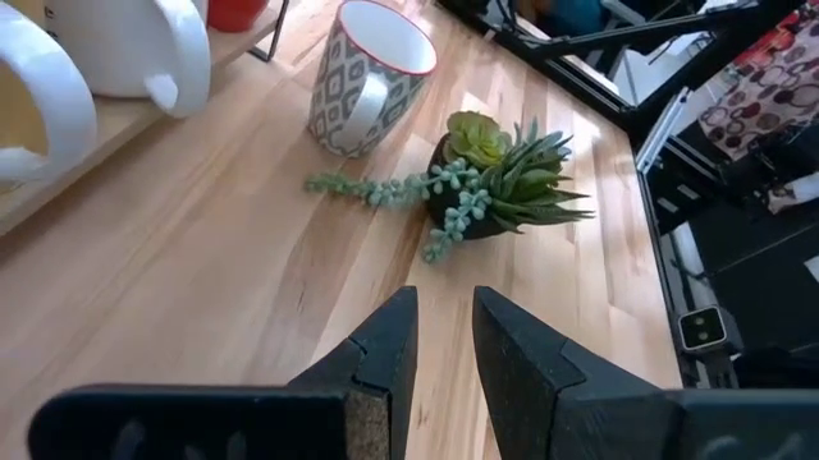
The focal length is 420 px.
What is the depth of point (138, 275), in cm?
23.6
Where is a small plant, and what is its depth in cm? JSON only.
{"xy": [504, 184], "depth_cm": 30.9}
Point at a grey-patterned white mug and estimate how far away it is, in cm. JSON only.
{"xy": [379, 59], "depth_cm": 28.4}
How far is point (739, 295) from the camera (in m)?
2.332
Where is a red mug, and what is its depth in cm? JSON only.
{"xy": [228, 21], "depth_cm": 31.3}
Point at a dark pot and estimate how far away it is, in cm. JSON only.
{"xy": [481, 229], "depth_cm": 34.2}
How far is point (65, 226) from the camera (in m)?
0.231
